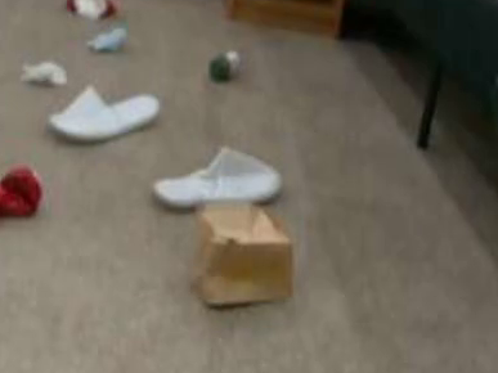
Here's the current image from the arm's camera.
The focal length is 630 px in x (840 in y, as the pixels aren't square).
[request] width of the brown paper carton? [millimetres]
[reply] 138 mm.
